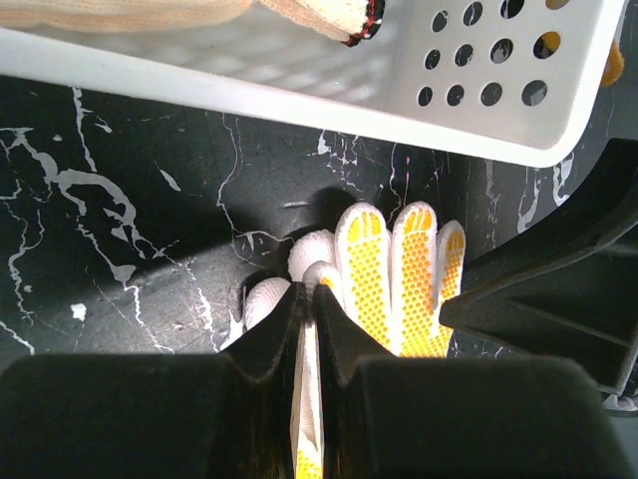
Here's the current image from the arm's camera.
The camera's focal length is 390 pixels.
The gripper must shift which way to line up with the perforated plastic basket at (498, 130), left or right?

Right, as far as I can tell.

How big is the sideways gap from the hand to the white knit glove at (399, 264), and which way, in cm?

4.5 centimetres to the right, roughly.

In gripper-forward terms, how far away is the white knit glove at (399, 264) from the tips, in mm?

Something like 38 millimetres.

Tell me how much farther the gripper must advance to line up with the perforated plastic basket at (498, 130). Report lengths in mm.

Estimated 37 millimetres.

